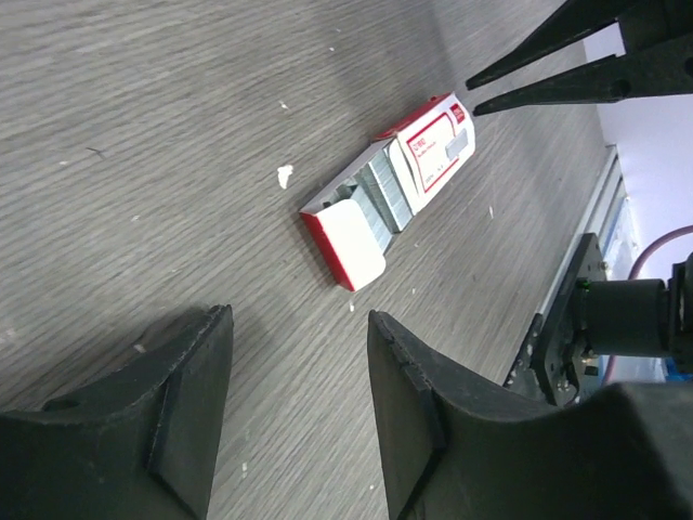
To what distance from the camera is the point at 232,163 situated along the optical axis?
15.8 centimetres

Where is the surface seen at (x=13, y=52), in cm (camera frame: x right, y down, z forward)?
(-8.2, -5.1, 10.8)

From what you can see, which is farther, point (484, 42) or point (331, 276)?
point (484, 42)

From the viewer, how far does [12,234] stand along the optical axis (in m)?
0.105

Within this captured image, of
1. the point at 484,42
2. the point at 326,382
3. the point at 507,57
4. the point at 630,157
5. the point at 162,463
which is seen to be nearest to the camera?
the point at 162,463

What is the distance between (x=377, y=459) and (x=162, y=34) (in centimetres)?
18.4

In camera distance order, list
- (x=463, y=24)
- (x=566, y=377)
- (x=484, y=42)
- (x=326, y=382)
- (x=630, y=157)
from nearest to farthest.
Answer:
(x=326, y=382)
(x=463, y=24)
(x=484, y=42)
(x=566, y=377)
(x=630, y=157)

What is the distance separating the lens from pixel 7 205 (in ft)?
0.342

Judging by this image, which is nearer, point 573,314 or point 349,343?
point 349,343

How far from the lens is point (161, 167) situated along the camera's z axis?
0.137 meters

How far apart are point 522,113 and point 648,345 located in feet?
0.660

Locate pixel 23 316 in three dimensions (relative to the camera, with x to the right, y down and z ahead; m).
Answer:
(-0.078, 0.014, 0.105)

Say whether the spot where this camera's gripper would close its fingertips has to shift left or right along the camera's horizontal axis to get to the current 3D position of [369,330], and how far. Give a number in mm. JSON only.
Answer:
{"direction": "right", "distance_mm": 22}

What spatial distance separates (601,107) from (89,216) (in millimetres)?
647

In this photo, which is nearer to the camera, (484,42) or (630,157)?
(484,42)

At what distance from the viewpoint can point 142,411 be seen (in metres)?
0.066

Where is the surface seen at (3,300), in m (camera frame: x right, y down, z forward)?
(-0.080, 0.010, 0.102)

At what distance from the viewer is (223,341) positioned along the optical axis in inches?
5.07

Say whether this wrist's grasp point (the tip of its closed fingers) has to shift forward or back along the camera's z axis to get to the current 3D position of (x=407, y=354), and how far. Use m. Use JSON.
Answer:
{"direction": "back", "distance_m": 0.047}

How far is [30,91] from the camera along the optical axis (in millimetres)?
111

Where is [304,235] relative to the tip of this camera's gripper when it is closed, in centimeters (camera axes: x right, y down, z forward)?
(-0.1, -2.8, 3.4)

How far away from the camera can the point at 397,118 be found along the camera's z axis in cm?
24.0

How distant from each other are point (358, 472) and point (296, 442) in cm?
4.1

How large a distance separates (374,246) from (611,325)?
282 millimetres

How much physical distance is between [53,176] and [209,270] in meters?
0.052

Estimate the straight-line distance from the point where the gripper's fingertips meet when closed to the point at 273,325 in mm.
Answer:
21

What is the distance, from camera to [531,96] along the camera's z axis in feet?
0.781
